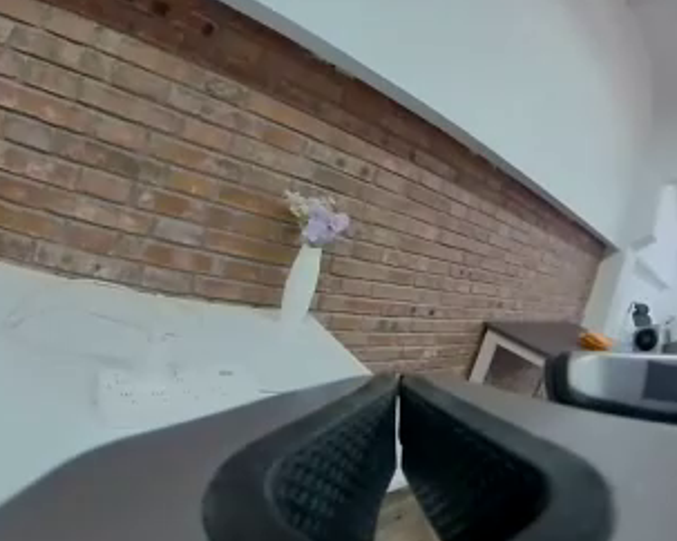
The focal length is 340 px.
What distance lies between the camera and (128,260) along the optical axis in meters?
0.749

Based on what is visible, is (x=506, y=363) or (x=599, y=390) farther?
(x=506, y=363)

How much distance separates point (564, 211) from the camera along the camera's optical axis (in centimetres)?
155.1

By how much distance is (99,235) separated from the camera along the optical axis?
701 mm

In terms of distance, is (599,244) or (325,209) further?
(599,244)

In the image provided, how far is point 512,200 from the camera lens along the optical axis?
54.84 inches

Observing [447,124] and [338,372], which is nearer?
[338,372]

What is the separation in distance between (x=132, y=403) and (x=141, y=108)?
0.587 m

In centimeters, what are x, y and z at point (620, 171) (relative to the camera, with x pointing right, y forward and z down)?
(194.6, 177.7, -63.2)

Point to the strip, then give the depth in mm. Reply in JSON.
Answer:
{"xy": [166, 385], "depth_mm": 514}

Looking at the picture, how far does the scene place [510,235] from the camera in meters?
1.468

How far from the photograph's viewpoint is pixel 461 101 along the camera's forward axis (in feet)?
2.949

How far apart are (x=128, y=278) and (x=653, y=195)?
3274mm

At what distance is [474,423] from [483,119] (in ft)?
3.700

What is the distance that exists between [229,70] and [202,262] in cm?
46.9

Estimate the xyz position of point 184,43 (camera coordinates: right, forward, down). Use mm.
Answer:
(-370, 641, -492)

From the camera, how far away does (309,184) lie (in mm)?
906

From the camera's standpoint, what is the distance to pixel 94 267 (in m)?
0.716
